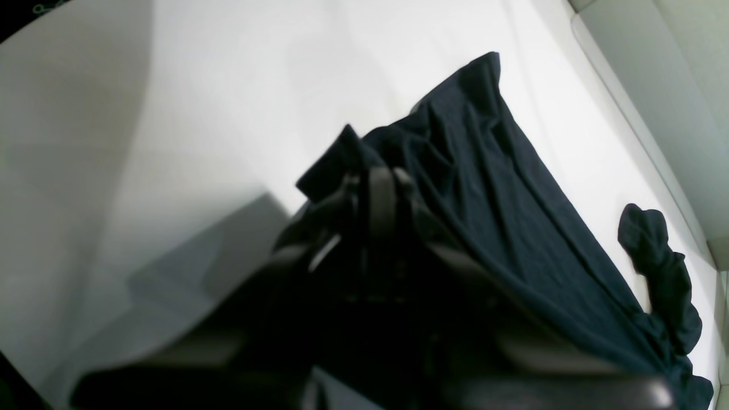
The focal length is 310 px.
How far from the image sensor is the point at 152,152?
17.9 centimetres

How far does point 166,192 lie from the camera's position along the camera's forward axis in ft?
0.585

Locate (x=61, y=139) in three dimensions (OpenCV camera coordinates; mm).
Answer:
(-162, -36, 159)

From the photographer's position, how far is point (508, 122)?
1.126 feet

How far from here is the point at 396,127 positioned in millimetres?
267

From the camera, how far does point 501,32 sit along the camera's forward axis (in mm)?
402

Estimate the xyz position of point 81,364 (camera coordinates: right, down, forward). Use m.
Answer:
(-0.138, 0.075, 0.145)

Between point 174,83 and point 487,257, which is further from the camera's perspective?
point 487,257

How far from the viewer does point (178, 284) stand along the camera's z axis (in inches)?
6.75

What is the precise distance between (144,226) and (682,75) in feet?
2.541

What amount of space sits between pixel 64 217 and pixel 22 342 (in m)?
0.059

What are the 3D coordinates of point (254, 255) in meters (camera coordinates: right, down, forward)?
(-0.073, 0.030, 0.194)

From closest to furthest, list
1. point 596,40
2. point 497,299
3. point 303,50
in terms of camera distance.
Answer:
point 497,299, point 303,50, point 596,40

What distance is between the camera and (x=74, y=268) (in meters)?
0.151

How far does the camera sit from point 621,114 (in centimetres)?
54.3

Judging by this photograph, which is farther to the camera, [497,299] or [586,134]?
[586,134]

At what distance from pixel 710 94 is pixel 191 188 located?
773mm

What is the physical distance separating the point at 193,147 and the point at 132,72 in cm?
5.5

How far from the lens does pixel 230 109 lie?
8.16 inches

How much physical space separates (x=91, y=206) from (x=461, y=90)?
1.047 feet

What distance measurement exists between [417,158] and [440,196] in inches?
1.50

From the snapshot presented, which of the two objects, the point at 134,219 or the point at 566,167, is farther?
the point at 566,167

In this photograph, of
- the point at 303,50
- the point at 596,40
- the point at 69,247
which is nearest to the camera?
the point at 69,247
